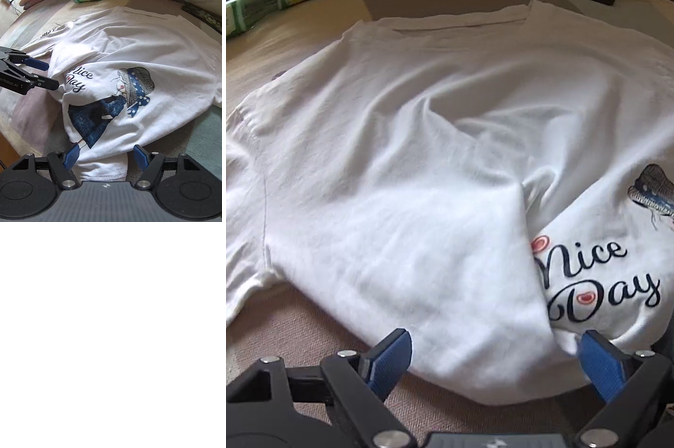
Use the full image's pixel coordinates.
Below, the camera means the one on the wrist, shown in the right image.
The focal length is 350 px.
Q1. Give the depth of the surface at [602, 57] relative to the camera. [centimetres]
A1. 30.9 centimetres

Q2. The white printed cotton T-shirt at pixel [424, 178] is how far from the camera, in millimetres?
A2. 232 millimetres

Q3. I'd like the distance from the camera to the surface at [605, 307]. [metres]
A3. 0.175 metres

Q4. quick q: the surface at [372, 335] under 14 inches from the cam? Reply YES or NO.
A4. YES

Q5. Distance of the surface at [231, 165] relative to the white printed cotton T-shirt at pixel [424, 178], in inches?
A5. 6.1 inches

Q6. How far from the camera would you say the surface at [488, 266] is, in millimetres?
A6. 204 millimetres

